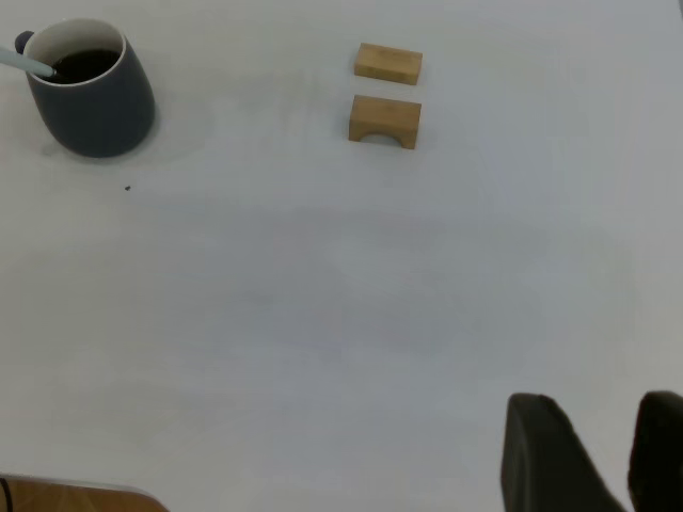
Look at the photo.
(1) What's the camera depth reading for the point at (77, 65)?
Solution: ~53.9 centimeters
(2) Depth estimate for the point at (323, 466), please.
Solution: ~44.9 centimeters
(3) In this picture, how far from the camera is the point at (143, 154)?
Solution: ~57.0 centimeters
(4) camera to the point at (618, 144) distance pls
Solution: ~59.1 centimeters
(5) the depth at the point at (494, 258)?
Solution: ~53.1 centimeters
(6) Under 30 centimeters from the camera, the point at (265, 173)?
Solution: no
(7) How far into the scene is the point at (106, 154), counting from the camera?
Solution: ~54.9 centimeters
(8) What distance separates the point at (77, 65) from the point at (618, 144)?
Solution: ~47.3 centimeters
